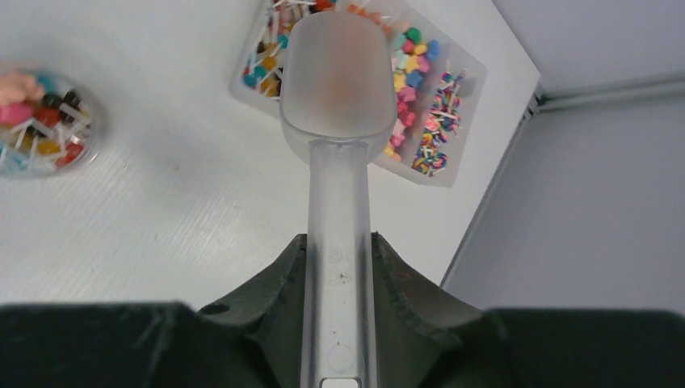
Which object lies further away from the lens, pixel column 503, row 104 or pixel column 121, row 137?
=> Pixel column 503, row 104
Camera-wise, pixel column 523, row 115 or pixel column 258, row 254, which is closer?
=> Pixel column 258, row 254
Work out whether pixel column 26, row 136 or pixel column 82, row 265 is the more distant one.
=> Pixel column 82, row 265
Estimate depth: pixel column 178, row 226.
=> Around 34.8 centimetres
what is distance between pixel column 178, row 226 and pixel column 26, row 136
=> Around 13.8 centimetres
Any idea how far pixel column 258, row 254 is from pixel column 523, row 115?
=> Around 52.7 centimetres
